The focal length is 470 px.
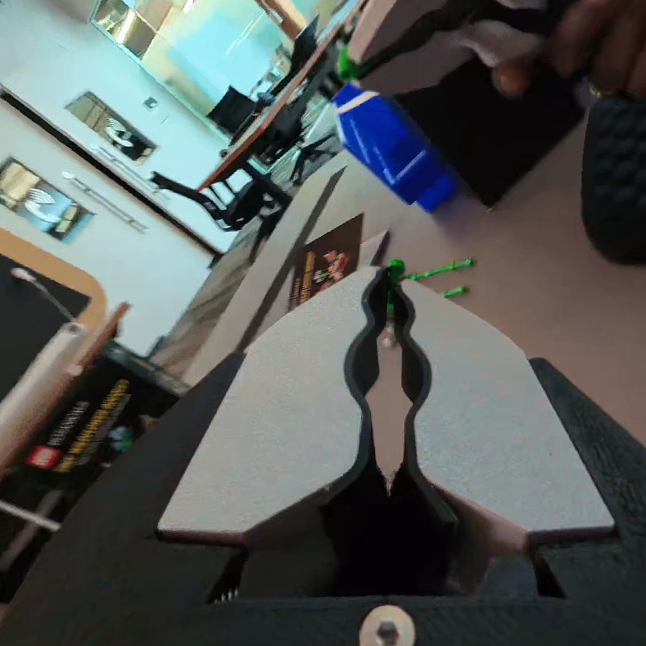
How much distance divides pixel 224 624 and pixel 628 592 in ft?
0.15

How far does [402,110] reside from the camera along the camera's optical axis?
0.32 meters

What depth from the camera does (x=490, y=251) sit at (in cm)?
32.1

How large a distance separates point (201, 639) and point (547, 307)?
242mm

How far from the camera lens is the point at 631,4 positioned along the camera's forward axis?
147 millimetres

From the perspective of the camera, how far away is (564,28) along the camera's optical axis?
0.512 feet

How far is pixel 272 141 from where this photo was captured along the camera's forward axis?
2.61 meters

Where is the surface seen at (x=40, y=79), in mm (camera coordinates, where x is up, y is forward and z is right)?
(2391, 5001, -2678)

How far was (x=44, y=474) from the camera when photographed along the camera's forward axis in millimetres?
425

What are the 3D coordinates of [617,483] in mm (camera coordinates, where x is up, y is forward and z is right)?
(-24, 64, 44)

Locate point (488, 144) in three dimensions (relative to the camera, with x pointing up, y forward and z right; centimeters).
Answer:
(13.3, 32.8, 12.4)

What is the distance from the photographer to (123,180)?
525.5cm

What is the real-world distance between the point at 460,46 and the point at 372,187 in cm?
44.4

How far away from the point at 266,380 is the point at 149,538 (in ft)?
0.11

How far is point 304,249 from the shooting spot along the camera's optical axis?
1.801 feet

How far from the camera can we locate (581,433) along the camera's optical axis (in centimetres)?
7.2
